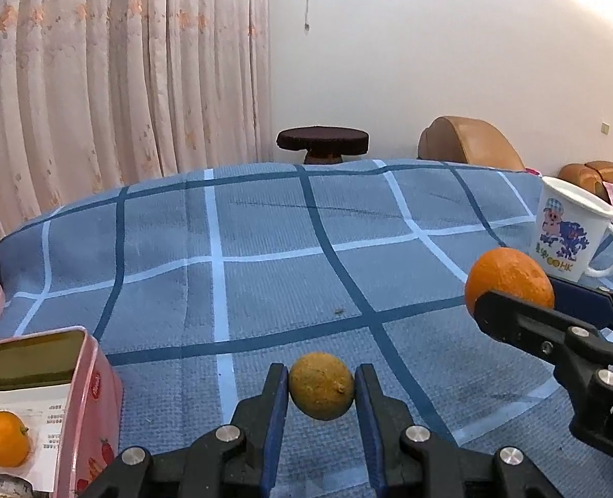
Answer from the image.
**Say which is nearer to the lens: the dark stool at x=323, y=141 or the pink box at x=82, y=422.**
the pink box

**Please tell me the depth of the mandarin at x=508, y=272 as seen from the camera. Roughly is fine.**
115 mm

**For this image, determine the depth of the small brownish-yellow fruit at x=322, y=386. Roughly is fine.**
104 mm

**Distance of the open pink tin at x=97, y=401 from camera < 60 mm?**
nope

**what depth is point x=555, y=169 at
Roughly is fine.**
2016 mm

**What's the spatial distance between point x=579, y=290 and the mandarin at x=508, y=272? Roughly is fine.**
48 mm

